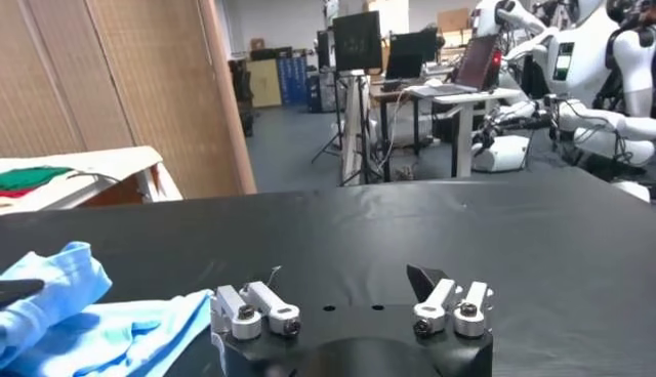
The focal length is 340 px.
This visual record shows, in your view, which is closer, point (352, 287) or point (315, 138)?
point (352, 287)

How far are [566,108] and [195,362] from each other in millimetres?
1461

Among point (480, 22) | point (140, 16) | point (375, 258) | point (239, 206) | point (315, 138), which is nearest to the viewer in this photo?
point (375, 258)

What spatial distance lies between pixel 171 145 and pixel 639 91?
86.33 inches

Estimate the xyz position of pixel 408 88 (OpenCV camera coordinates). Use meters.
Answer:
(0.442, -0.595, 1.897)

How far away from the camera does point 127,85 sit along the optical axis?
1.69 metres

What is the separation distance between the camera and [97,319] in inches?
13.10

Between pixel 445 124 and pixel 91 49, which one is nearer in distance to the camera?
pixel 91 49

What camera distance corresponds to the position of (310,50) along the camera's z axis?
6375 mm

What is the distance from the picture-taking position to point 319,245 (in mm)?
466

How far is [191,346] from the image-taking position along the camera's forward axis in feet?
1.05

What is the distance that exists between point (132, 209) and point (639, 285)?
0.77 meters

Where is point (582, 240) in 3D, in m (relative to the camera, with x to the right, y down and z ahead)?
(0.309, 0.056, 0.408)

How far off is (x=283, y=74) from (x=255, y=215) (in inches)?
255.50

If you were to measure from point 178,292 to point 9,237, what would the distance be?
0.45 m

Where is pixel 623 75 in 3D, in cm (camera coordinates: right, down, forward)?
(119.2, -48.2, 135.5)

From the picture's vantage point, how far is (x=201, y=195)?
2051 mm

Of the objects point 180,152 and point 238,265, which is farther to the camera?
point 180,152

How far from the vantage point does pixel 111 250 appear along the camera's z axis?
1.705ft

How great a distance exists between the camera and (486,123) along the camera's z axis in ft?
5.99

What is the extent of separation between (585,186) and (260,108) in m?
6.74

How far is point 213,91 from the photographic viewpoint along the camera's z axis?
6.188 feet

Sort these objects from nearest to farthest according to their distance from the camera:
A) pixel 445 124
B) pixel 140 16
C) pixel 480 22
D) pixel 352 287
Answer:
pixel 352 287 < pixel 140 16 < pixel 480 22 < pixel 445 124
